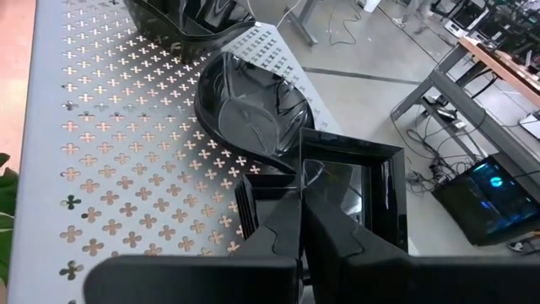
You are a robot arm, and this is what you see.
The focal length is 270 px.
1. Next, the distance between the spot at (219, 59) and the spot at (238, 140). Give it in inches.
2.9 inches.
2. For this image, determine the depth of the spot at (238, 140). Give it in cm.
16.5 centimeters.
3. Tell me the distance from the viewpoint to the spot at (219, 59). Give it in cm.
20.2 centimeters.
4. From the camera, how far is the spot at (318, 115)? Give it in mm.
260 millimeters.
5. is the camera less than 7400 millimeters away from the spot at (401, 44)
Yes.
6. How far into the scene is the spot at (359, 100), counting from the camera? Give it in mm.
2474 millimeters.
